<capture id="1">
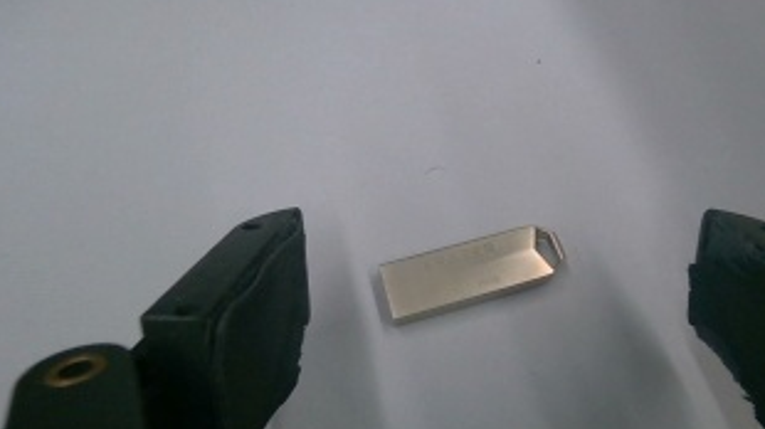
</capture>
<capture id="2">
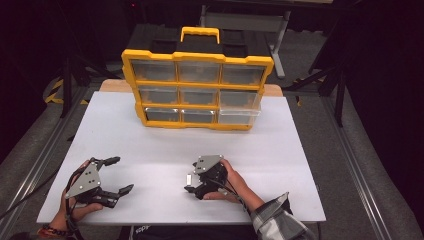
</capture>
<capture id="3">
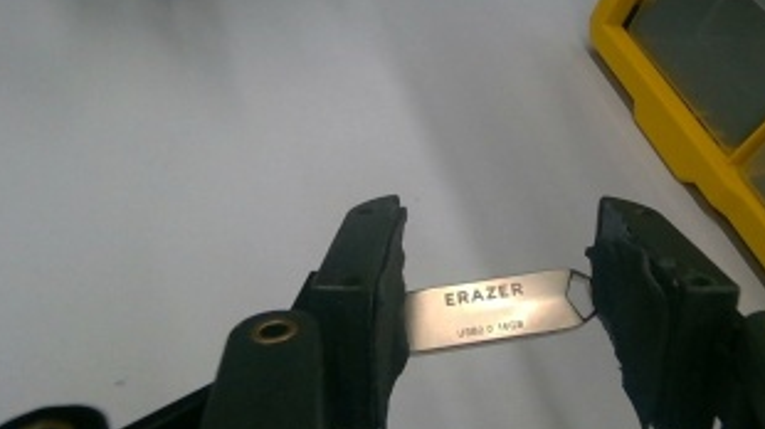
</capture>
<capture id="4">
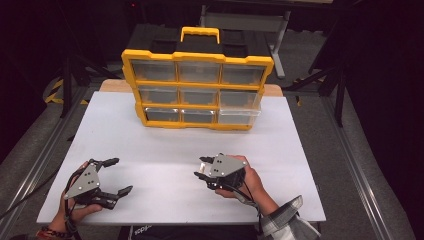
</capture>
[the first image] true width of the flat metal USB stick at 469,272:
1.2 cm.
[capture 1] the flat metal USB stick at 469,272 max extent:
4.0 cm.
